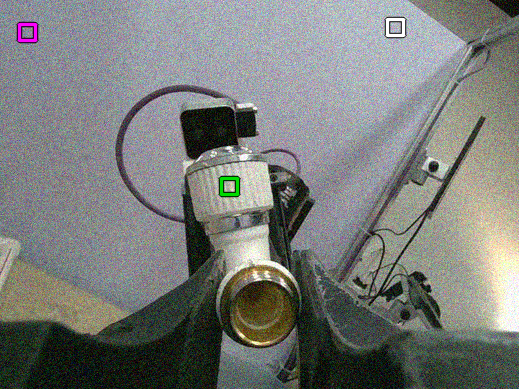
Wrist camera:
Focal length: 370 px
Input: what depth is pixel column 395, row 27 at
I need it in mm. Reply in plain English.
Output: Somewhere near 813 mm.
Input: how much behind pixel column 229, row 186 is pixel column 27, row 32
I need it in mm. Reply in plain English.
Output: 658 mm, approximately.
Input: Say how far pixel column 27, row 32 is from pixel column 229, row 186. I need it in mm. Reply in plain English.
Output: I'd say 885 mm.
